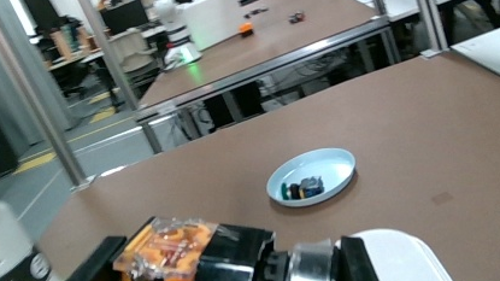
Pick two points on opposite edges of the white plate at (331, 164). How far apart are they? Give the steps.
Physical size ≈ 18.2 cm
Opposite edges: (267, 193), (354, 164)
Apparent size = √((354 - 267)² + (193 - 164)²) = 92 px
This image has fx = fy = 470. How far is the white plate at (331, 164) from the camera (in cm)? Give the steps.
Depth = focal length · physical size / apparent size = 470 · 18.2 / 92 = 93.0 cm
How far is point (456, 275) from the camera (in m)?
0.592
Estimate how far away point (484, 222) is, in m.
0.662
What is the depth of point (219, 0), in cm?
276.5
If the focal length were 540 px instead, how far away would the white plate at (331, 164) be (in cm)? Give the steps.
Depth = focal length · physical size / apparent size = 540 · 18.2 / 92 = 106.8 cm
